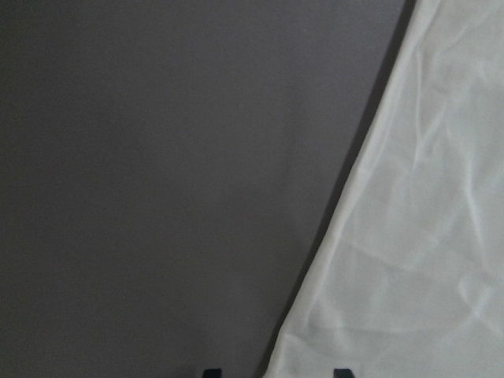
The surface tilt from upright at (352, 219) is 88 deg.
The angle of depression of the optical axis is 77 deg.
